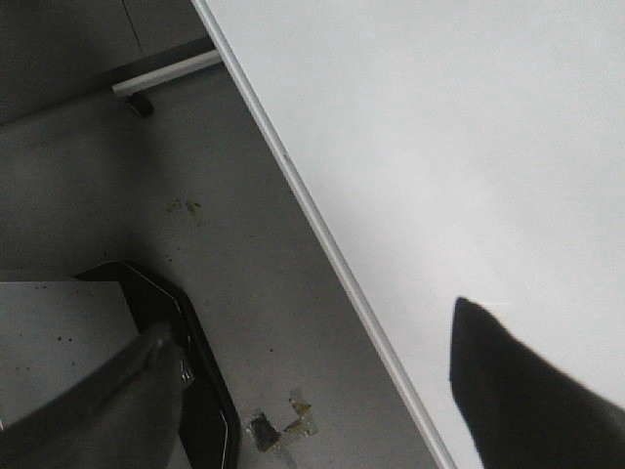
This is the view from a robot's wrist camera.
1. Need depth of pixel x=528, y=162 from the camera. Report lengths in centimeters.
30.8 cm
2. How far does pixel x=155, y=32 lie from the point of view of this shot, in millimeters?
1070 mm
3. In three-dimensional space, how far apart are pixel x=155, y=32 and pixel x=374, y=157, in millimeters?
862 mm
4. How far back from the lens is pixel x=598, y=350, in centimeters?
29.7 cm
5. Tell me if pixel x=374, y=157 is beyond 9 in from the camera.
yes
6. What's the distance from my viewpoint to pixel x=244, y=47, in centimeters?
49.3 cm
